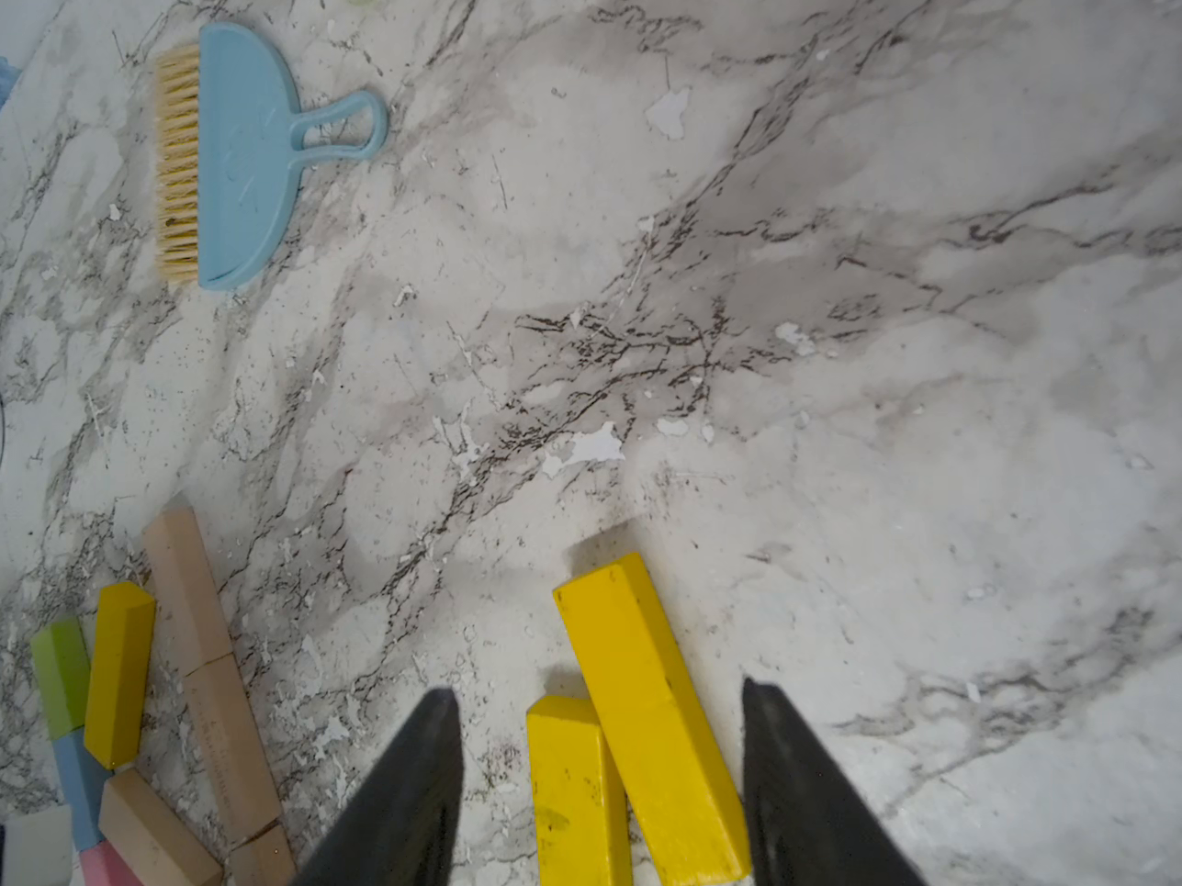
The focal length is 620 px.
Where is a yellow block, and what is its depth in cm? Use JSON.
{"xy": [620, 634], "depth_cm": 19.8}
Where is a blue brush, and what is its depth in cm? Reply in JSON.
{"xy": [234, 156], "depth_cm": 30.0}
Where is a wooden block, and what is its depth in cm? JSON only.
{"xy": [124, 603], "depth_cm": 33.4}
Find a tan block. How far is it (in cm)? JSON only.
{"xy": [222, 714], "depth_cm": 29.7}
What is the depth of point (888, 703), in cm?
17.6
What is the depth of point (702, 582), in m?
0.201
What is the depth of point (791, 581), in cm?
18.8
